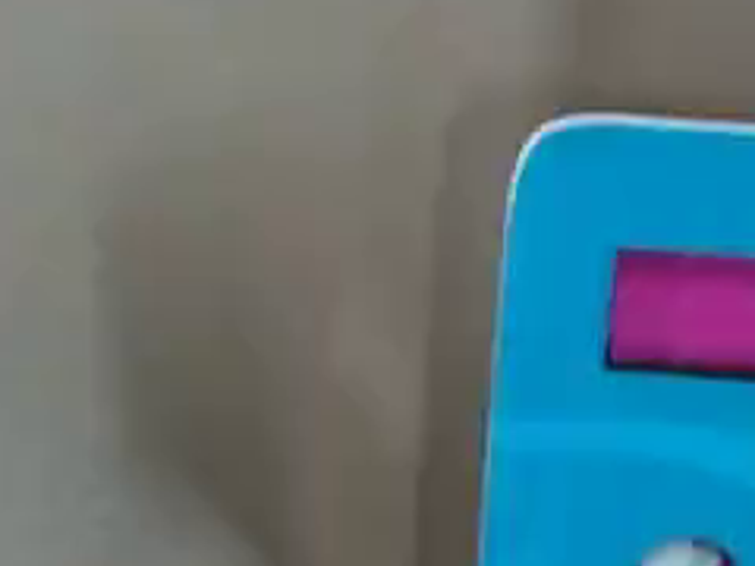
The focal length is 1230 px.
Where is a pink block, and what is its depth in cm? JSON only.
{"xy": [734, 316], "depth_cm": 12.8}
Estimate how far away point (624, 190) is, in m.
0.123
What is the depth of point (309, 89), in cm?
13.2
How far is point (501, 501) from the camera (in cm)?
13.3
